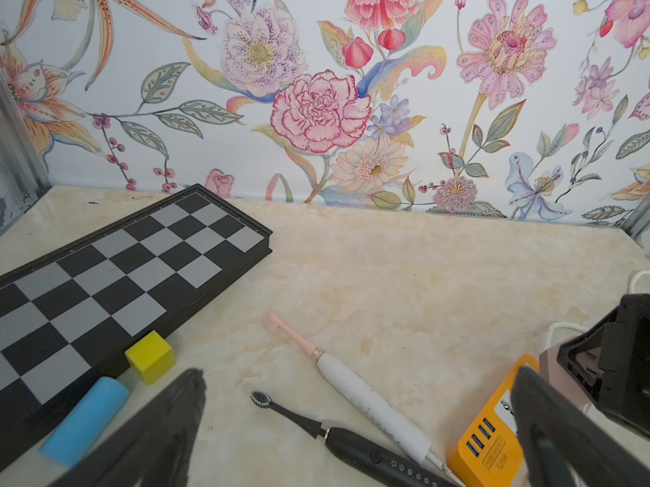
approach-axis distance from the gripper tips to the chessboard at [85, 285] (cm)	20
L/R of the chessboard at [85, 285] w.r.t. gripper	left
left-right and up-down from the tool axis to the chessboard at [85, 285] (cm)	left 29, down 13
